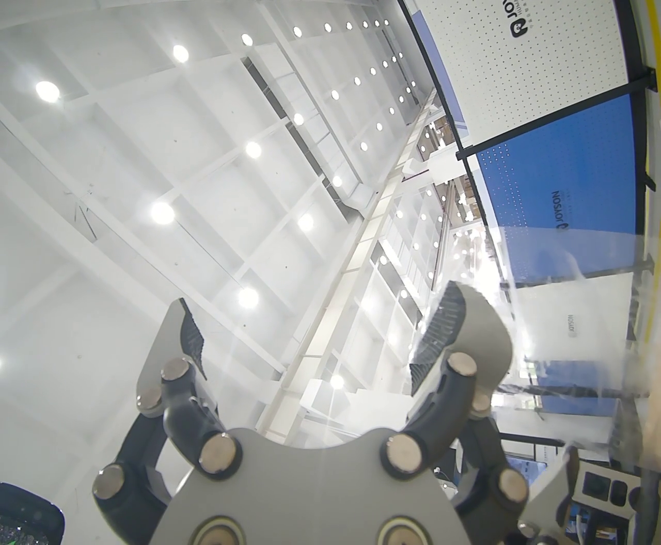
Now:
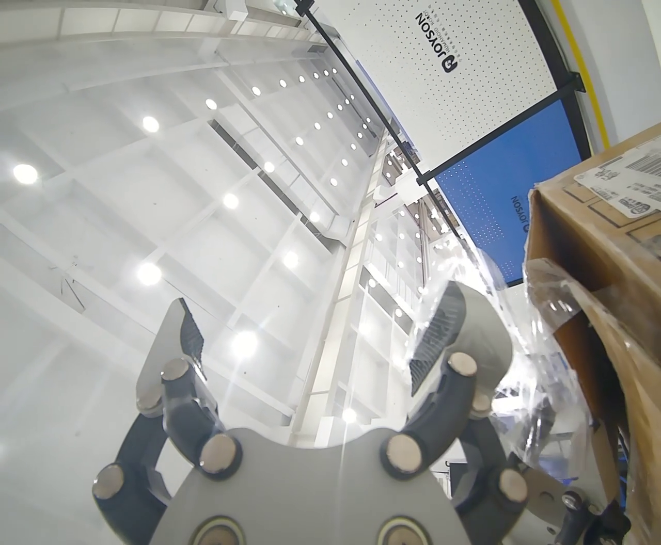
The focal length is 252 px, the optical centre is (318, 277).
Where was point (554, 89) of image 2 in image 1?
[625, 81]
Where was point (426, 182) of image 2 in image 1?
[466, 158]
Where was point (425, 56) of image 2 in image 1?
[493, 14]
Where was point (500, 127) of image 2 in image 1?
[560, 110]
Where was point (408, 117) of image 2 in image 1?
[461, 81]
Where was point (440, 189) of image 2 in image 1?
[474, 172]
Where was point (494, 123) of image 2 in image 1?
[555, 104]
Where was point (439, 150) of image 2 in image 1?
[486, 125]
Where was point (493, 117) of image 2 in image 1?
[555, 97]
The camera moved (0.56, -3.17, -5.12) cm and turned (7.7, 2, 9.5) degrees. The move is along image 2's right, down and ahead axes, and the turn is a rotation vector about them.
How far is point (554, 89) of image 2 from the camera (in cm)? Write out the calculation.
In image 1: (625, 81)
Lens distortion: too large to triangulate
Depth by eye: about 143.9 cm
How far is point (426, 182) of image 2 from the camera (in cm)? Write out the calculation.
In image 1: (466, 158)
Lens distortion: too large to triangulate
Depth by eye: about 203.4 cm
